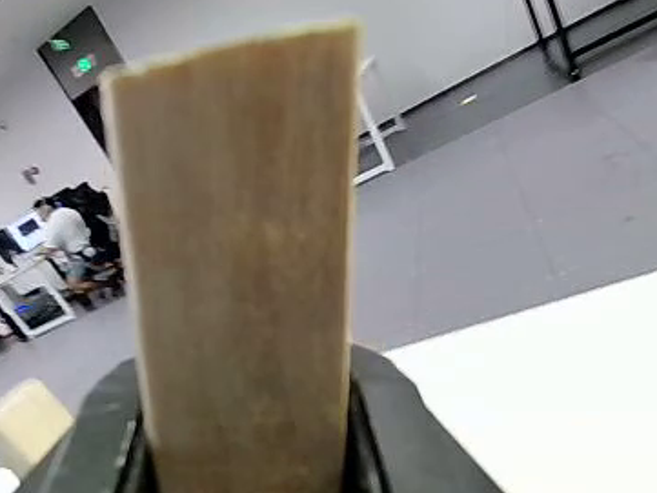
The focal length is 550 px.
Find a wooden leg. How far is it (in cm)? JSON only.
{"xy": [233, 140], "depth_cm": 5.8}
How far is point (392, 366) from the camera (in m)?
0.078
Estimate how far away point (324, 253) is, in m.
0.061
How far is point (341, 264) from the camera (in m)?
0.061
